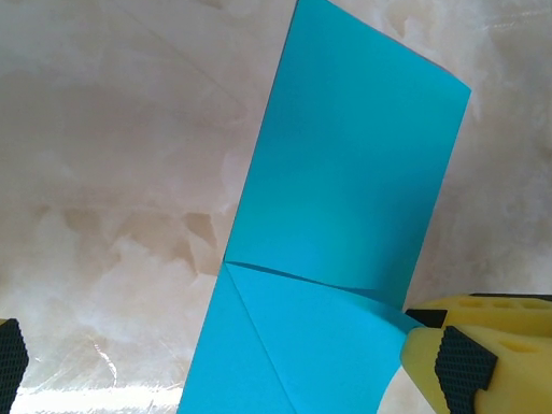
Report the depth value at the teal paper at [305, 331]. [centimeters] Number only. 16.7
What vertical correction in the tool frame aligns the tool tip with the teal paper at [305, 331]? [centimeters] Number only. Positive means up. -5.2
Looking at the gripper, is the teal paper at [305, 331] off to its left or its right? right
